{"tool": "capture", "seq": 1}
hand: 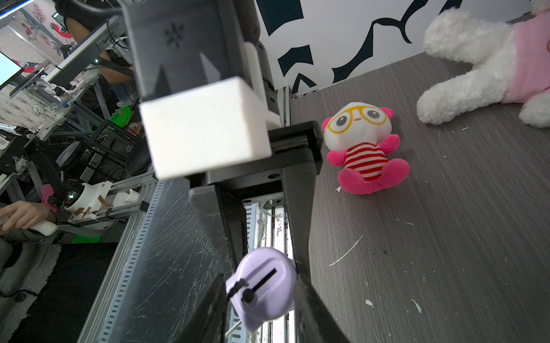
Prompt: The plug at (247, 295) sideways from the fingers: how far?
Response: 1.0 cm left

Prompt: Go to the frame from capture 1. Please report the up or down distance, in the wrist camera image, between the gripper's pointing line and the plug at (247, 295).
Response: 1.2 cm down

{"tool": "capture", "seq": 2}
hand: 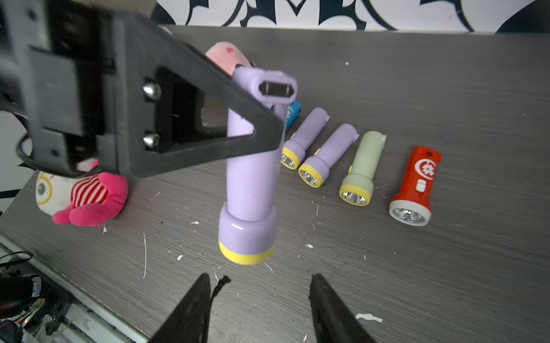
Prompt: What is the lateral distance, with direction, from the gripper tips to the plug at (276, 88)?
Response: 0.5 cm right

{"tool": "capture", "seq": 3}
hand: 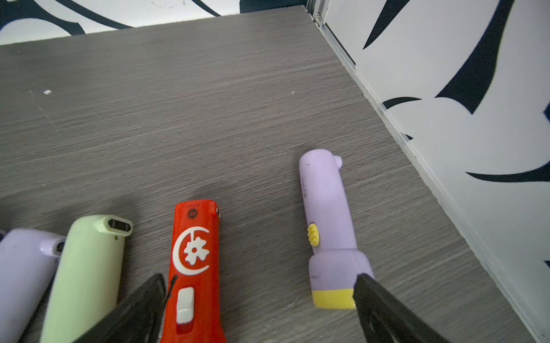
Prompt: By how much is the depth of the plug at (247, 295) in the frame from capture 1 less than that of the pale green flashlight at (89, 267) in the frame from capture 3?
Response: 3.3 cm

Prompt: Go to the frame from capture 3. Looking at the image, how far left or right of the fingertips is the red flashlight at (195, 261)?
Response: 5.0 cm left

